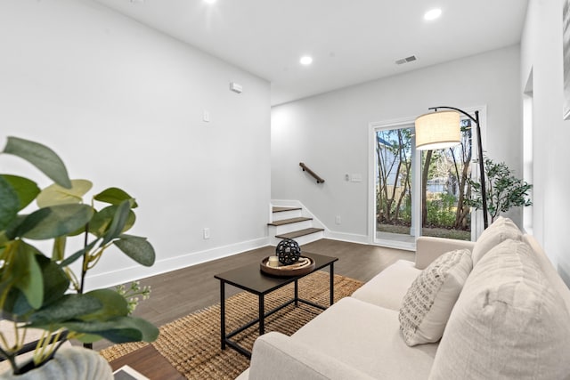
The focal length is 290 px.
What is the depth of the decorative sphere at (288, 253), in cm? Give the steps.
Edges: (288, 237), (288, 265)
Actual span: about 18.2 cm
Span in the image = 265 - 237 = 28 px
Depth = focal length * actual span / span in the image = 290 * 18.2 / 28 = 188.5 cm
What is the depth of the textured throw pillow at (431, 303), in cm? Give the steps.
Edges: (453, 250), (410, 346)
Actual span: about 39.1 cm
Span in the image = sqrt((453 - 410)^2 + (346 - 250)^2) = 105 px
Depth = focal length * actual span / span in the image = 290 * 39.1 / 105 = 108.0 cm
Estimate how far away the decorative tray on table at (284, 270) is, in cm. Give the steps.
Edges: (259, 267), (315, 265)
Actual span: about 34.9 cm
Span in the image = sqrt((315 - 259)^2 + (267 - 265)^2) = 56 px
Depth = focal length * actual span / span in the image = 290 * 34.9 / 56 = 180.7 cm
